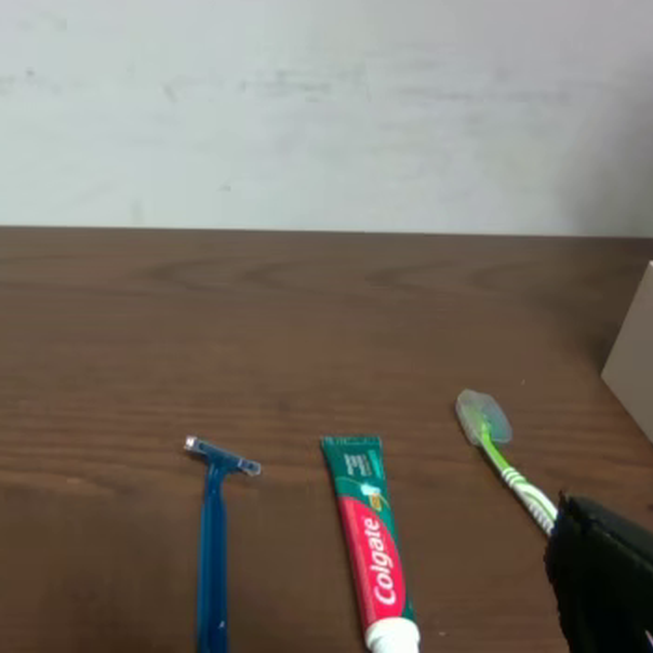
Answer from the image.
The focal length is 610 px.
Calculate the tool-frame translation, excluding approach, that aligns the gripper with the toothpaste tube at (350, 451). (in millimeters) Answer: 58 mm right; 145 mm down
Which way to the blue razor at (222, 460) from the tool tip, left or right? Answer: left
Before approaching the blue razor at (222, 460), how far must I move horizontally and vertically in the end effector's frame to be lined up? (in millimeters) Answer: 14 mm left; 148 mm down
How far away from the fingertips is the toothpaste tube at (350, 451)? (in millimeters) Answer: approx. 256 mm
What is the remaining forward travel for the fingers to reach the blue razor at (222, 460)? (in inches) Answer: approx. 7.8 in
